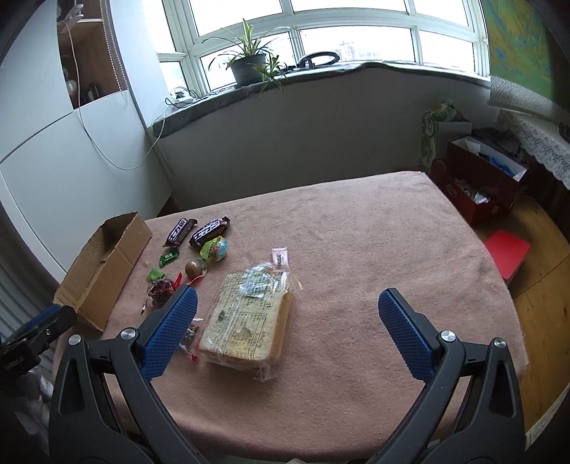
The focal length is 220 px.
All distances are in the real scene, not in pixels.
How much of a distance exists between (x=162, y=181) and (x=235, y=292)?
802mm

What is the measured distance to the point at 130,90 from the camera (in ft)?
1.899

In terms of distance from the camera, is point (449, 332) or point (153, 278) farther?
point (153, 278)

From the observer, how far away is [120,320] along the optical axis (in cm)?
25.4

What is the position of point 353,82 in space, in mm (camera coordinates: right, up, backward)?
(233, 495, -619)

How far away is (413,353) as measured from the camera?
0.065 metres

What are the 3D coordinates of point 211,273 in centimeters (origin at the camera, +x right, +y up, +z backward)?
(-10.8, -6.9, -30.2)

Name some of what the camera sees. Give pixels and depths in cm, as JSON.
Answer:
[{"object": "small pink sachet", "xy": [280, 259], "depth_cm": 28.9}, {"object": "bread", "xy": [246, 321], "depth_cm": 19.2}]

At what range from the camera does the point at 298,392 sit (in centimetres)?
16.0

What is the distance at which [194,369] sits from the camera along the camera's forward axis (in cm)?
19.1

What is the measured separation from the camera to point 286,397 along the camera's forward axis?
157 mm

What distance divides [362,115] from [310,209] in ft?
1.840

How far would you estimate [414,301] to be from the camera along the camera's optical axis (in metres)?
0.196

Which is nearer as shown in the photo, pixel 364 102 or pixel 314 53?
pixel 364 102

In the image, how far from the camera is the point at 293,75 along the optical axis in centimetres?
60.9

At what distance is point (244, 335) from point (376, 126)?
2.679 ft

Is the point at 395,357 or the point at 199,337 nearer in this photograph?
the point at 395,357

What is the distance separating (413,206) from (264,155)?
0.626m
